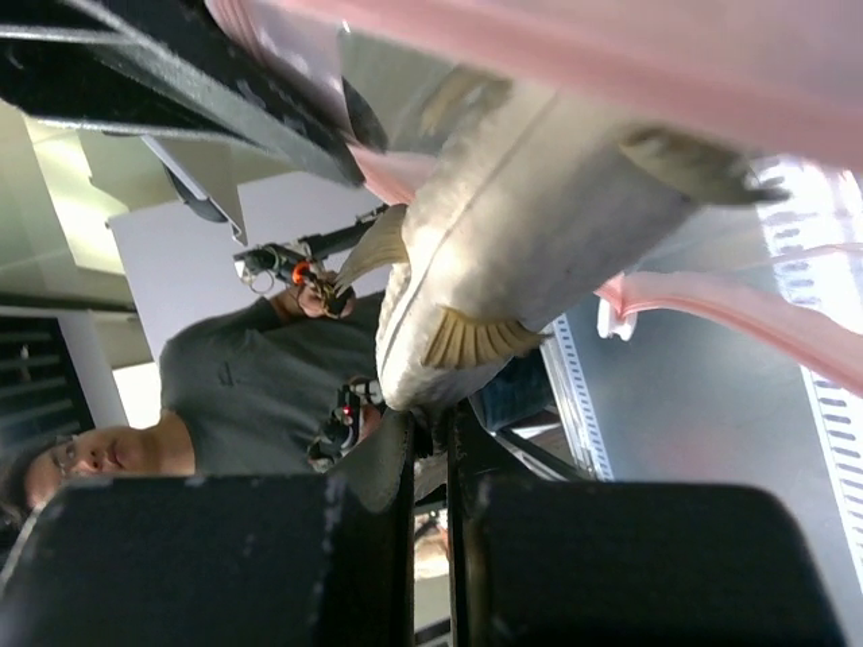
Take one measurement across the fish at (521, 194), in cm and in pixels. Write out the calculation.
Physical size: about 3.7 cm
Edges: (470, 112), (584, 294)
Size in the image = sqrt((584 - 470)^2 + (294 - 112)^2) = 215 px
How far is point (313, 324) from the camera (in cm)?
108.9
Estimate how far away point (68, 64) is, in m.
0.099
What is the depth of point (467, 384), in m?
0.107
